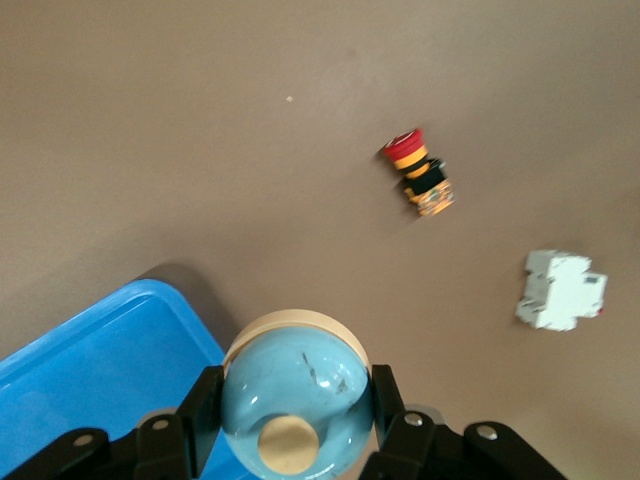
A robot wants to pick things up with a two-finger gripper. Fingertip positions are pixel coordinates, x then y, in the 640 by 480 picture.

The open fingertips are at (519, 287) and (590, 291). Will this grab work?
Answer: Yes

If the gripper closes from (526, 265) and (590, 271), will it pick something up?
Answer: Yes

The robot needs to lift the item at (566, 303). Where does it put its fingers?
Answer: [[523, 277], [591, 260]]

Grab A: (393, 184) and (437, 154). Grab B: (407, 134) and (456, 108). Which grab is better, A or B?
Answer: A

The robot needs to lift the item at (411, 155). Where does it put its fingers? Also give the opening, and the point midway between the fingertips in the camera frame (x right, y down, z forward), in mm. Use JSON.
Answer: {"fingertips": [[390, 189], [442, 155]], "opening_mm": 61, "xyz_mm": [92, -67, 375]}

